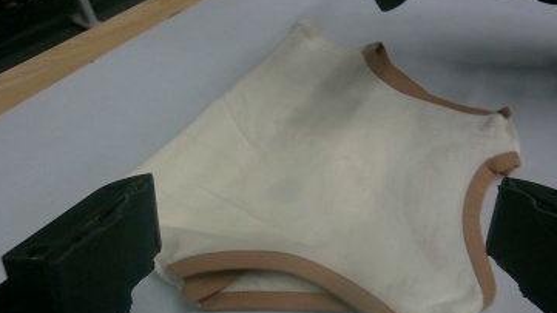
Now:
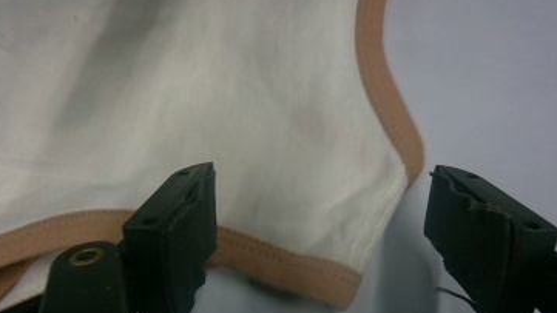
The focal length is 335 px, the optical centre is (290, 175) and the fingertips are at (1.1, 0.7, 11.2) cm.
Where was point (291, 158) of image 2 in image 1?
[414, 266]
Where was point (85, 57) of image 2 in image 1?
[296, 162]
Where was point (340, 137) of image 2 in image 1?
[446, 265]
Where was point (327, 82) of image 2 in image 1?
[443, 230]
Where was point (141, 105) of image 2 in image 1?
[327, 204]
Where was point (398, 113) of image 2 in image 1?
[484, 262]
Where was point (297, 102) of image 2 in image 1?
[423, 235]
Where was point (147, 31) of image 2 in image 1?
[334, 161]
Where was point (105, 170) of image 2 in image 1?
[301, 234]
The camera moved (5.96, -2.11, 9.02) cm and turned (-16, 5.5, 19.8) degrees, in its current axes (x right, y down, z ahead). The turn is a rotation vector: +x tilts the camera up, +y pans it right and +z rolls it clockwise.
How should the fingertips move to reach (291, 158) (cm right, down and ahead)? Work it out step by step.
Same point in image 1: (414, 266)
Lens distortion: small
Without the rotation = (414, 266) rotated by (16, -5.5, -19.8) degrees = (384, 131)
Disparity in x = 384 - 291 = 93 px
Pixels from centre = 384 - 290 = 94 px
Depth = (focal length * move right - pixels from centre * move ahead) / disparity = (335 * 5.96 - 94 * 9.02) / 93 = (1996.6 - 847.88) / 93 = 1148.72 / 93 = 12.4 cm
Right of the camera = (x - centre x) * depth / focal length = (291 - 290) * 12.4 / 335 = 0.0 cm
Down from the camera = (y - centre y) * depth / focal length = (158 - 175) * 12.4 / 335 = -0.6 cm
Offset = (right, down, depth) - fingertips = (0.0, -0.6, 12.4) - (1.1, 0.7, 11.2) = (-1.1, -1.3, 1.2) cm
Between the fingers? maybe
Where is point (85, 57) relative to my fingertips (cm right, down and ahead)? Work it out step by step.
Same point in image 1: (296, 162)
Lens distortion: small
Without the rotation = (296, 162) rotated by (16, -5.5, -19.8) degrees = (242, 71)
Disparity in x = 242 - 85 = 157 px
Pixels from centre = 242 - 290 = -48 px
Depth = (focal length * move right - pixels from centre * move ahead) / disparity = (335 * 5.96 - (-48) * 9.02) / 157 = (1996.6 - (-432.96)) / 157 = 2429.56 / 157 = 15.5 cm
Right of the camera = (x - centre x) * depth / focal length = (85 - 290) * 15.5 / 335 = -9.5 cm
Down from the camera = (y - centre y) * depth / focal length = (57 - 175) * 15.5 / 335 = -5.5 cm
Offset = (right, down, depth) - fingertips = (-9.5, -5.5, 15.5) - (1.1, 0.7, 11.2) = (-10.6, -6.2, 4.3) cm
Between the fingers? no
